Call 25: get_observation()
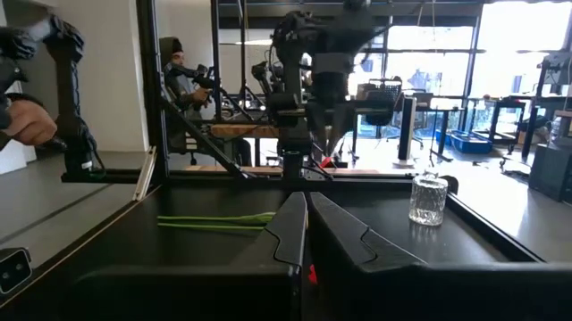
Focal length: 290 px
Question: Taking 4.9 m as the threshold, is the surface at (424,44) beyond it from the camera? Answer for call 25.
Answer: no

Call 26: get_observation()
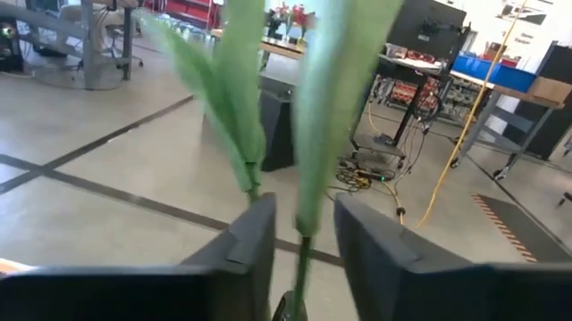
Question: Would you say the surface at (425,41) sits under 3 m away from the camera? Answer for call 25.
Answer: no

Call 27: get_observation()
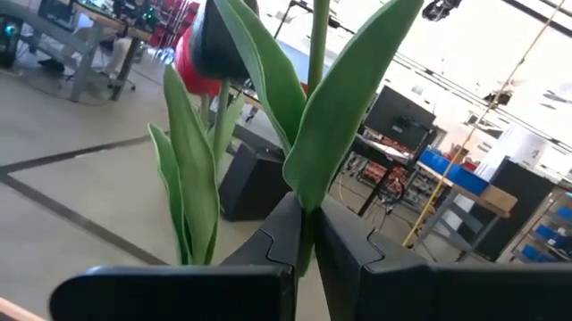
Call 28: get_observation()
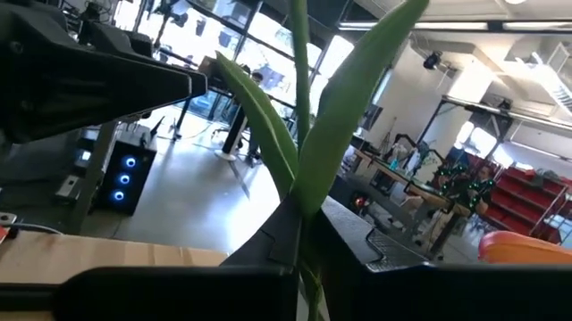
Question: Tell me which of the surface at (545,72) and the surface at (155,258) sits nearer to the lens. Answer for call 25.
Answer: the surface at (155,258)

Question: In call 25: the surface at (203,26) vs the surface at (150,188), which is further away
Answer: the surface at (203,26)

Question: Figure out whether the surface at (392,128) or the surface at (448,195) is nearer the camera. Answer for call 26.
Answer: the surface at (448,195)

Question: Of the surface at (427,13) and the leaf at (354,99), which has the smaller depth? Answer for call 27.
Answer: the leaf at (354,99)

